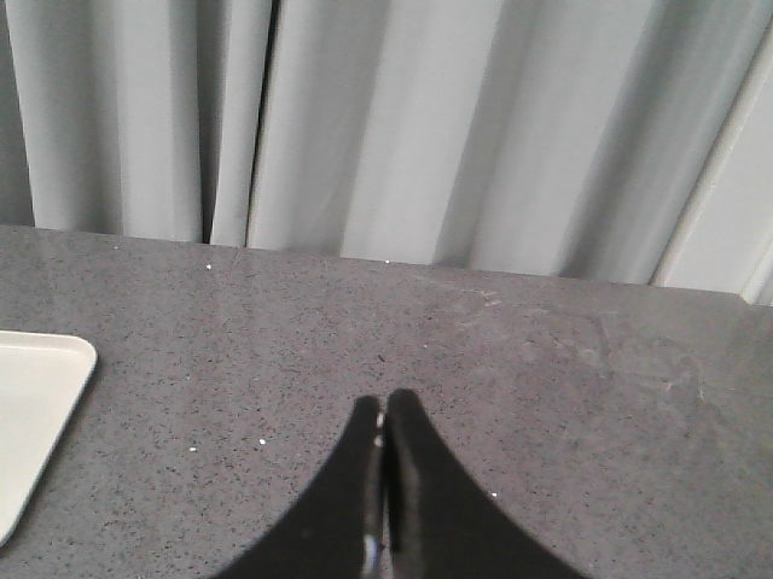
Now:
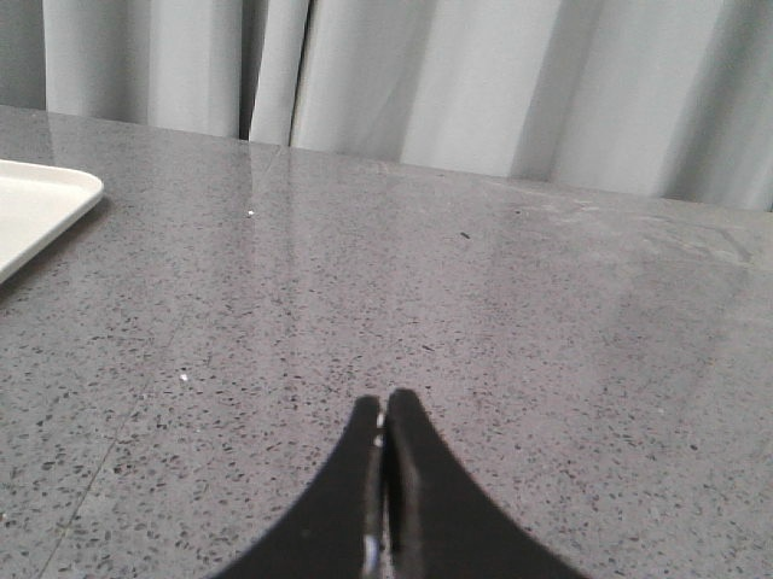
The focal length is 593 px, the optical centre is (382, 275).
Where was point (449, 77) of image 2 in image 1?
[380, 185]
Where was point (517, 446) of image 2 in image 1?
out of view
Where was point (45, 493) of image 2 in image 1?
out of view
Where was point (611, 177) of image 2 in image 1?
[518, 258]
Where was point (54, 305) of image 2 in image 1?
[75, 493]
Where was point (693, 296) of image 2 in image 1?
[547, 412]
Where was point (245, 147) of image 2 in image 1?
[209, 253]
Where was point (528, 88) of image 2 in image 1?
[444, 199]
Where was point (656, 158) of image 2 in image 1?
[553, 246]
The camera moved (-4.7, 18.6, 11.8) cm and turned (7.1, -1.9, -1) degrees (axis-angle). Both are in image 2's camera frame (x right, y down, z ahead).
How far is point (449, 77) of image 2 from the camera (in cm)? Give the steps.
Same point in image 1: (380, 185)
Lens distortion: small
Without the rotation = (380, 185) rotated by (-7.1, 1.9, 1) degrees = (401, 259)
Disparity in y = 259 - 77 = 182 px
Pixels from centre = 259 - 275 = -16 px
Depth = (focal length * move down - pixels from centre * move ahead) / disparity = (593 * 18.6 - (-16) * 11.8) / 182 = (11029.8 - (-188.8)) / 182 = 11218.6 / 182 = 61.6 cm
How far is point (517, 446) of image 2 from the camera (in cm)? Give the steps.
Same point in image 1: out of view, so can't triangulate
Depth: about 24.7 cm
